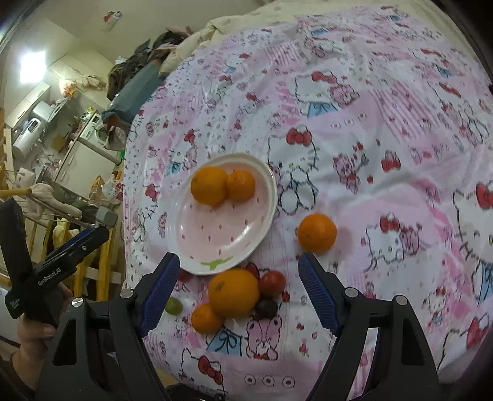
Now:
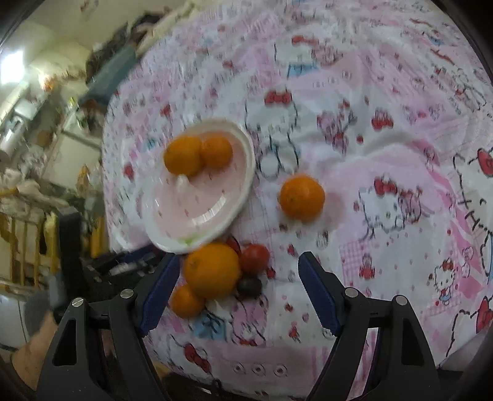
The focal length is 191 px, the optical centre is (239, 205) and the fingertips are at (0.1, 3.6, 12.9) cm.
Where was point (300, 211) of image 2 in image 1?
[315, 244]
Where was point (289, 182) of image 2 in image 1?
[306, 217]
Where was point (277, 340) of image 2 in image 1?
[288, 354]
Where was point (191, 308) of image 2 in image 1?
[209, 325]
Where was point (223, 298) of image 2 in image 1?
[241, 317]
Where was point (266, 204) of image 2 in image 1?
[284, 236]
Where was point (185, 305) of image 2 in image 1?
[204, 322]
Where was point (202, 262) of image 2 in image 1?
[223, 284]
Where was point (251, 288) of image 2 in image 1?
[267, 310]
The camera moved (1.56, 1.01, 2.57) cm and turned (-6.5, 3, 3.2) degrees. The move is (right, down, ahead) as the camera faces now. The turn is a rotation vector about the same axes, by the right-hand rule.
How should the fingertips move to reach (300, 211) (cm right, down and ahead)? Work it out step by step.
Same point in image 1: (315, 244)
Lens distortion: small
With the camera's turn undone = (315, 244) rotated by (6.5, -3, -3.2) degrees = (304, 217)
Disparity in y = 217 - 211 = 6 px, too small to triangulate
Estimated depth ≈ 15.9 cm
Right of the camera ≈ 5.3 cm
Down from the camera ≈ 0.5 cm
Offset = (right, down, depth) - fingertips = (5.3, 0.5, 15.9) - (0.1, 3.6, 12.9) = (5.2, -3.1, 3.0) cm
Would the fingertips close on that exact spot? no
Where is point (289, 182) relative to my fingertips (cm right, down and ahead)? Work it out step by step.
Same point in image 1: (306, 217)
Lens distortion: too large to triangulate
Estimated depth ≈ 16.9 cm
Right of the camera ≈ 4.6 cm
Down from the camera ≈ -2.1 cm
Offset = (right, down, depth) - fingertips = (4.6, -2.1, 16.9) - (0.1, 3.6, 12.9) = (4.5, -5.7, 4.0) cm
Would the fingertips close on that exact spot? no
